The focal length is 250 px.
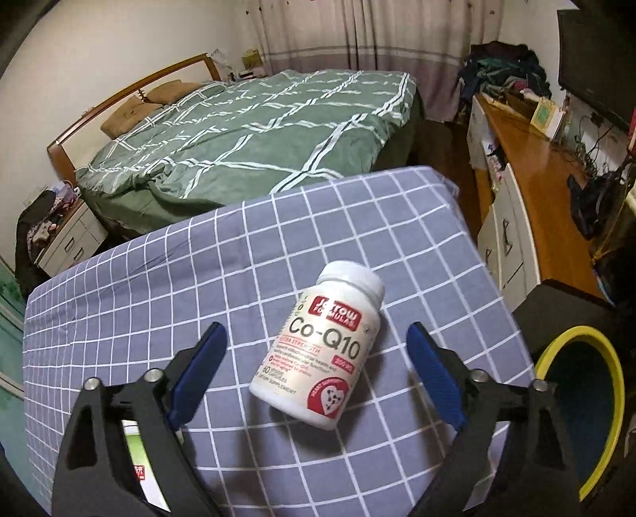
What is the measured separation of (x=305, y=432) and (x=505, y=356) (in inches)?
5.29

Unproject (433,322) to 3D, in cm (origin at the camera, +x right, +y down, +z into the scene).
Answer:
(7.5, 4.0, 14.0)

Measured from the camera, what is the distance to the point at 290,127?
0.747 meters

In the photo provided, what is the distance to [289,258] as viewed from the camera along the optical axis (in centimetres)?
17.9

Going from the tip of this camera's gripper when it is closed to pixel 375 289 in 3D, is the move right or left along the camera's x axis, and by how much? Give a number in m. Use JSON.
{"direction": "right", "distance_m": 0.031}

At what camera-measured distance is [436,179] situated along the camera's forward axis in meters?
0.198

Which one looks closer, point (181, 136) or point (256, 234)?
point (256, 234)

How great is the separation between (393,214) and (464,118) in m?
2.377

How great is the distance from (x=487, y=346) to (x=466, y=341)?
1.7cm

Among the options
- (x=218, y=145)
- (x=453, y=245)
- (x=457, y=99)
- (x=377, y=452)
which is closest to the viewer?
(x=377, y=452)

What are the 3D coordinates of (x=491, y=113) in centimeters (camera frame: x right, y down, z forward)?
(92.5, -77.3, 85.7)

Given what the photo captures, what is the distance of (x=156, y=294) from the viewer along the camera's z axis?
18.2 centimetres

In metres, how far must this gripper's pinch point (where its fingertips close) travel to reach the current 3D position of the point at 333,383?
0.037

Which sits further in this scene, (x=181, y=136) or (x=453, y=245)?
(x=181, y=136)

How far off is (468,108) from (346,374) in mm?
2238

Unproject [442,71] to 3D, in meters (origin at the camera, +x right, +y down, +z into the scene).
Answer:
(1.228, -1.835, 1.593)

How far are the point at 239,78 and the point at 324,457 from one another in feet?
10.834

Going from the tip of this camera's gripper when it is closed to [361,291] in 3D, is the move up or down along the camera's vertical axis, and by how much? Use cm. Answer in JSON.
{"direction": "up", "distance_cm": 2.1}

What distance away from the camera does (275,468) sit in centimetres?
10.1

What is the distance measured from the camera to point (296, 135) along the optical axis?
27.33 inches

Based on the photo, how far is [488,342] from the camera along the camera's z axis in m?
0.124

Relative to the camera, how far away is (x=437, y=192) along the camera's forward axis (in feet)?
0.605

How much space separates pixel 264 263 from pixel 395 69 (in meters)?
2.660

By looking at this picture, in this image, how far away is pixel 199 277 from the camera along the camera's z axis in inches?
7.22

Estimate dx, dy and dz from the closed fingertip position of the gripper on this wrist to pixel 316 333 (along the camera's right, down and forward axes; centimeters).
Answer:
(-0.1, -0.3, -2.2)

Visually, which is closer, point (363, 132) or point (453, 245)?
point (453, 245)

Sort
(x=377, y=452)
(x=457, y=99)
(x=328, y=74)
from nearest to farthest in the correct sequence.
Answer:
(x=377, y=452)
(x=328, y=74)
(x=457, y=99)
